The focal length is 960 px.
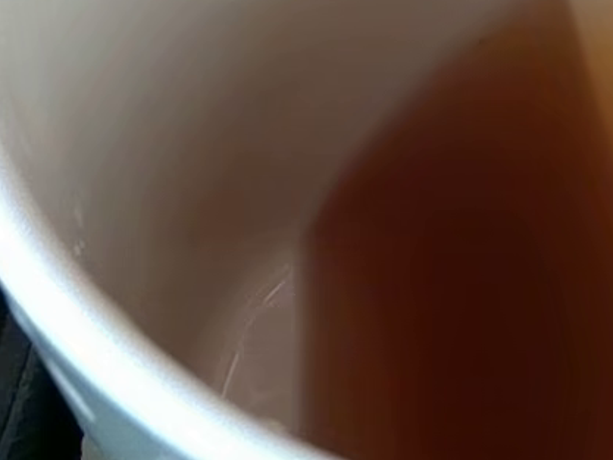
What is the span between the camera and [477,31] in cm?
12.8

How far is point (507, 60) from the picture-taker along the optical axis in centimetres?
13.0

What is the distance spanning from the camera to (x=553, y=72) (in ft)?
0.422

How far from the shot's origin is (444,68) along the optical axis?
0.134m
